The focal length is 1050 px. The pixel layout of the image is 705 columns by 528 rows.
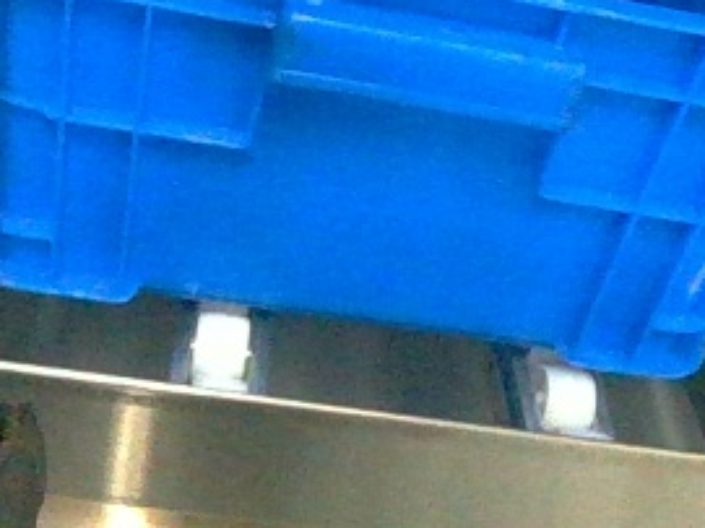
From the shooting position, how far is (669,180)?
0.388m

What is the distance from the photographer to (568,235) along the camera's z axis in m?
0.402

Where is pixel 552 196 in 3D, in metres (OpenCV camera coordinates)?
(0.074, -0.025, 0.383)

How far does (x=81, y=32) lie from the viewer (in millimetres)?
349

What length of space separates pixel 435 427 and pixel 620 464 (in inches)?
3.27

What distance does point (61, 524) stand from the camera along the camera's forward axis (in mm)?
400

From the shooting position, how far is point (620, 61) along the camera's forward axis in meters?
0.359

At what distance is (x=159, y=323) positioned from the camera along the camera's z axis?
1.523 feet

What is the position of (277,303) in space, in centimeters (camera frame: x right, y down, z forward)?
(-3.1, 1.6, 42.8)

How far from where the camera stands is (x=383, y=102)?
355mm

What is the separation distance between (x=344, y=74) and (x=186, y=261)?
10.9 centimetres

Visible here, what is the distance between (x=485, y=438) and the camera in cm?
45.5

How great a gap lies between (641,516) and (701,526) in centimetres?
2.8

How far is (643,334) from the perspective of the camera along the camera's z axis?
1.400 ft

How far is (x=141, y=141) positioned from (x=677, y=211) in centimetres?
20.0

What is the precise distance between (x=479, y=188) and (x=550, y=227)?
0.035 m

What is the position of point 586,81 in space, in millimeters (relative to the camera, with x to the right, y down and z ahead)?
(81, -63, 356)

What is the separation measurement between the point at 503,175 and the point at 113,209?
0.146 metres
